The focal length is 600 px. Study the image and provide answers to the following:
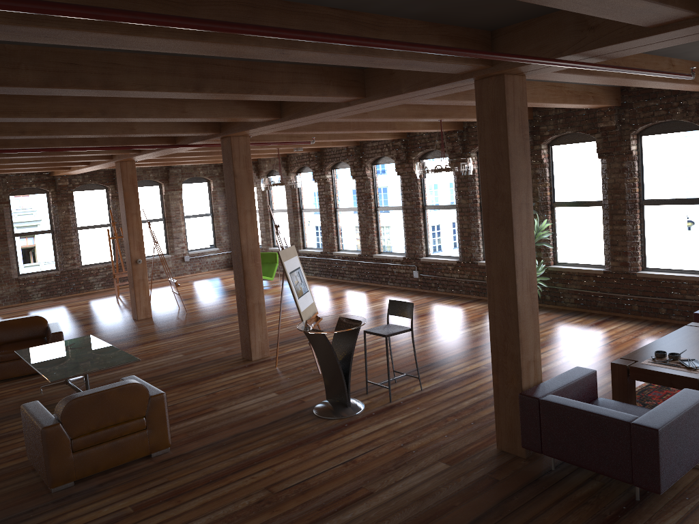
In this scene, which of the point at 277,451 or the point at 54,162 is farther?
the point at 54,162

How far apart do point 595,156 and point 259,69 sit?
20.8ft

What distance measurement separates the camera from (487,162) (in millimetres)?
4855

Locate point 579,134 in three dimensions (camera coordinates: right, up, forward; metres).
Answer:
(3.61, 1.57, 9.49)

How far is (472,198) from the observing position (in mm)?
11138

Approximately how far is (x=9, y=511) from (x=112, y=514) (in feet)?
2.92

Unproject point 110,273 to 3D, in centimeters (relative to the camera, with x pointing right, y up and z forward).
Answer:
(-638, -106, 1613)

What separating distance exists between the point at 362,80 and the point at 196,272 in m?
13.1

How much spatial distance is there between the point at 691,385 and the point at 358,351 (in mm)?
4387

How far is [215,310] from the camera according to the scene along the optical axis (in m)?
12.1

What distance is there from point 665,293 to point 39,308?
12.9 metres

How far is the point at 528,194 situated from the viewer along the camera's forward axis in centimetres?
486

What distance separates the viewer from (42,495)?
16.2 ft

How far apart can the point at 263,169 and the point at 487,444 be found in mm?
12402

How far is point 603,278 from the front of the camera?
9.29m

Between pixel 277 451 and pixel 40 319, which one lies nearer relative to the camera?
pixel 277 451

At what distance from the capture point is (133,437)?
5378mm

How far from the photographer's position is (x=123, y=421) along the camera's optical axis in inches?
210

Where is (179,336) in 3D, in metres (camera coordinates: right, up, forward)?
(-2.85, -1.72, 10.12)

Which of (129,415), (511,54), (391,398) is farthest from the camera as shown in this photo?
(391,398)

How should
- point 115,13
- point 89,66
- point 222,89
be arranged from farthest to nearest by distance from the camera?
point 222,89 > point 89,66 > point 115,13

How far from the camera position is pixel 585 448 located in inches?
171

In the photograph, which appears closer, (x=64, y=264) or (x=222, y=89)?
(x=222, y=89)
